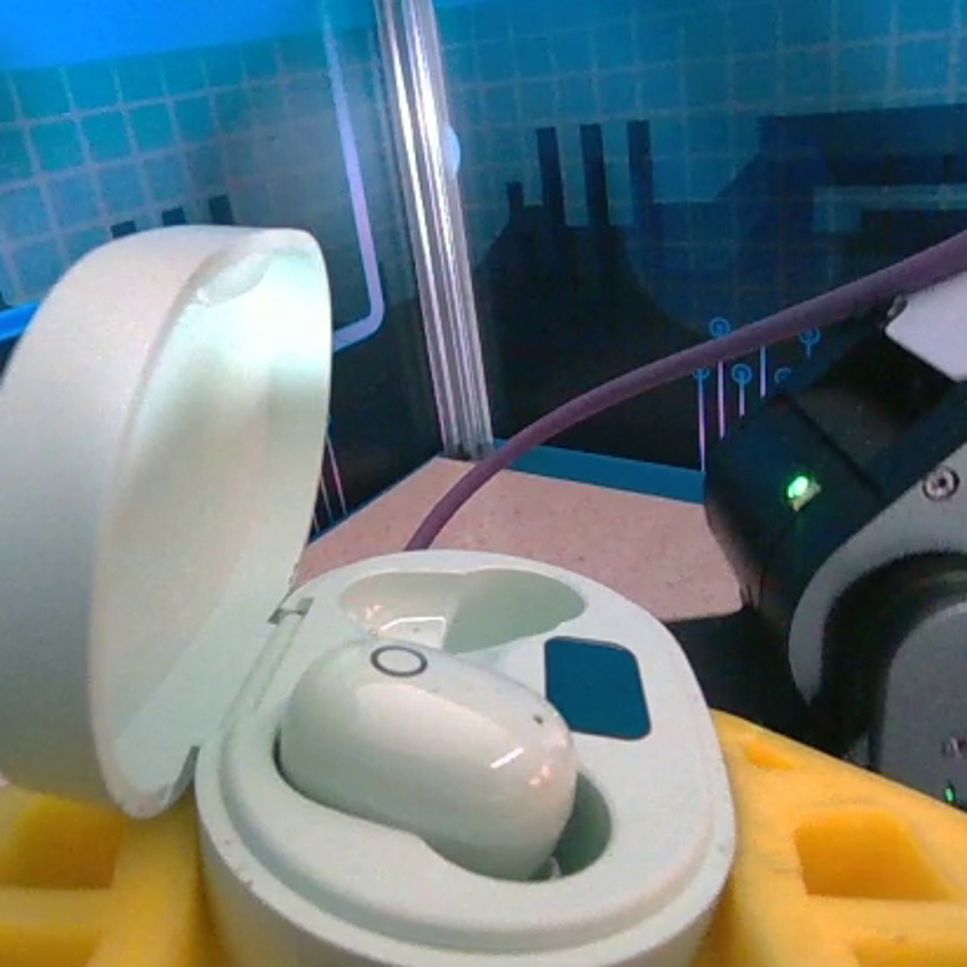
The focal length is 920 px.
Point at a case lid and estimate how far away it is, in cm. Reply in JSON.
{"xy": [73, 587], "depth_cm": 4.8}
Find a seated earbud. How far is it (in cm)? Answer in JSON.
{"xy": [409, 738], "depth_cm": 5.8}
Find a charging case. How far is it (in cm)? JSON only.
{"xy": [149, 705], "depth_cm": 6.7}
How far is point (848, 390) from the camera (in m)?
0.204
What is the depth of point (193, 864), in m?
0.060
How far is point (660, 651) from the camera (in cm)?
8.1
